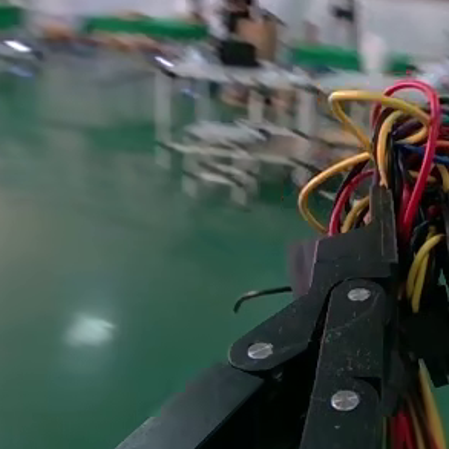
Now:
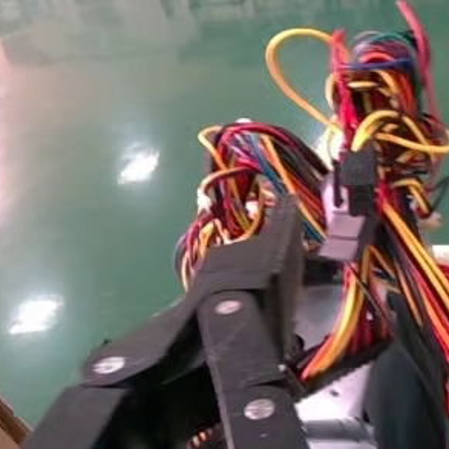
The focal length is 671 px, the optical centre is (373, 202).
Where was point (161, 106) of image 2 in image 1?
[137, 306]
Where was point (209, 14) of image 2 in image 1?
[205, 221]
